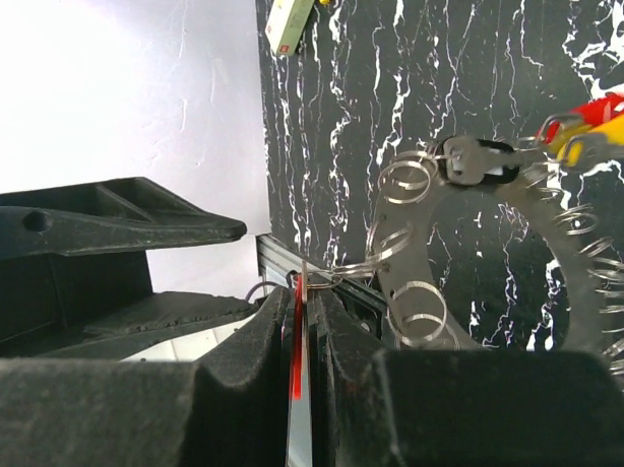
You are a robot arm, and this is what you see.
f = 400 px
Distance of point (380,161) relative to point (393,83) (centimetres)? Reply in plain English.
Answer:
Somewhere around 9.3 centimetres.
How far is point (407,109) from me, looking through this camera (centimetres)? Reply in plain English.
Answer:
45.0 centimetres, roughly.
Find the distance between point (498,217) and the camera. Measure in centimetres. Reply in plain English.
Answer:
I'd say 37.2 centimetres.
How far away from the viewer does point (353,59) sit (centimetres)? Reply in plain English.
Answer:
51.8 centimetres from the camera.
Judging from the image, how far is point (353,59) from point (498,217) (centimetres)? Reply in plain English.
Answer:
They're about 28.3 centimetres apart.
